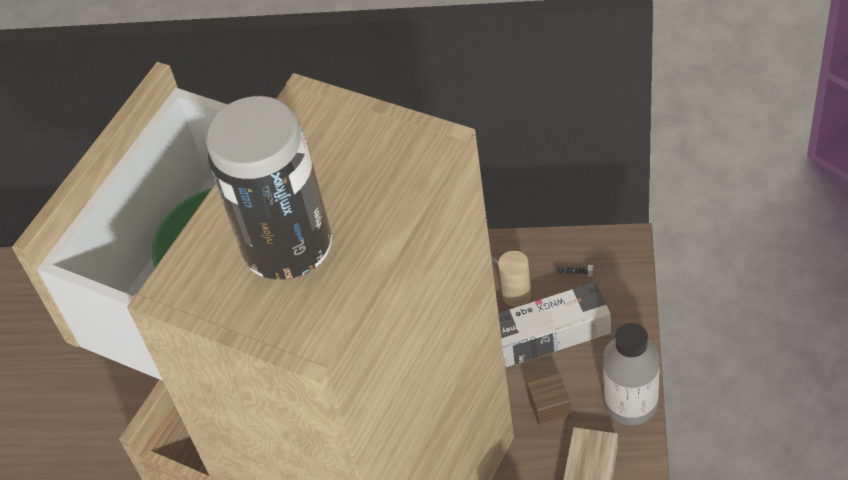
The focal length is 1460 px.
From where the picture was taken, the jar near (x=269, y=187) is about 3 feet away.
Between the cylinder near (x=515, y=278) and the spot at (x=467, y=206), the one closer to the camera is the spot at (x=467, y=206).
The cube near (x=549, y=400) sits 5 feet from the camera.
